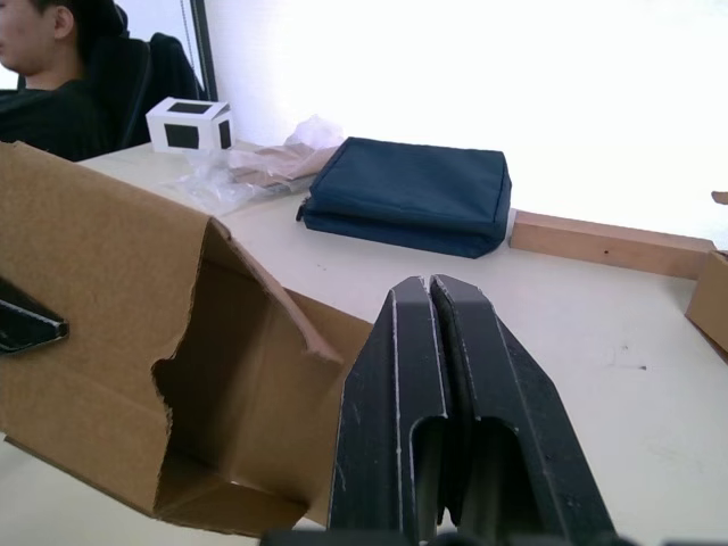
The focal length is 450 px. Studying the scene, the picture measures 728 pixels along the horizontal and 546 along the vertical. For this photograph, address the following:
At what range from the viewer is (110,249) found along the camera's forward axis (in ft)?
0.42

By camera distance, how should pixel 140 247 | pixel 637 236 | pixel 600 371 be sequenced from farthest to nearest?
pixel 637 236, pixel 600 371, pixel 140 247

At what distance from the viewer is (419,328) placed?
7.3cm

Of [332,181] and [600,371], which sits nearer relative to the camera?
[600,371]

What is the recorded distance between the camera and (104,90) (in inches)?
36.70

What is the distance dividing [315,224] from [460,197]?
17.8cm

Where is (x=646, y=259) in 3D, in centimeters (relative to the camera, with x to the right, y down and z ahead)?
(31.5, -1.0, 48.7)

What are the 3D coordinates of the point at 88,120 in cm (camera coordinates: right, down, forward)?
(-56.6, -30.7, 91.0)

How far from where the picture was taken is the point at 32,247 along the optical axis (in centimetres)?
13.4

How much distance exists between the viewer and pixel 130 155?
2.712 feet

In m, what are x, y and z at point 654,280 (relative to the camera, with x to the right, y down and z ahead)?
(0.319, 0.013, 0.479)

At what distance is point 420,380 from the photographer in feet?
0.21

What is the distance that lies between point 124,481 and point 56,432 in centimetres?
2.8

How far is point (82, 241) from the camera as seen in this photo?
0.428 feet

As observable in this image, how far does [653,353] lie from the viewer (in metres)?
0.38

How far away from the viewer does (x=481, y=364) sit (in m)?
0.07

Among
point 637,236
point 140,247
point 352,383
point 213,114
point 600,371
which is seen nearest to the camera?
point 352,383

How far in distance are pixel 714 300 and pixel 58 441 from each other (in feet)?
1.54

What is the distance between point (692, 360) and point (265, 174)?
552mm

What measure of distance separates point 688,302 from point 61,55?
1.12 metres

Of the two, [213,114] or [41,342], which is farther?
[213,114]

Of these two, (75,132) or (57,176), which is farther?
(75,132)

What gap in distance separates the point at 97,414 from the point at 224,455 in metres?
0.05
